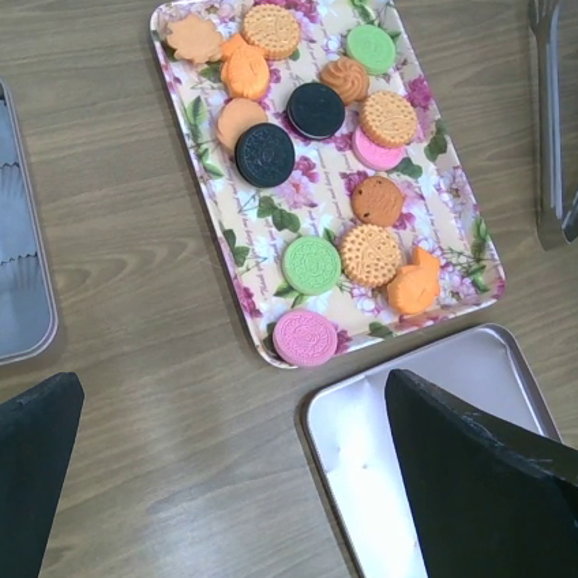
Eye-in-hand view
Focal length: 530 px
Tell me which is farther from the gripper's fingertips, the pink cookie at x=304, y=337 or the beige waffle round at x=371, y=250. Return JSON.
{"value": "beige waffle round"}
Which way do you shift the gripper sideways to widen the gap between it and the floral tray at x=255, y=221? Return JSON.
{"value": "left"}
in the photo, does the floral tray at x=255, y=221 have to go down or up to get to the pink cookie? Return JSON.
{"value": "down"}
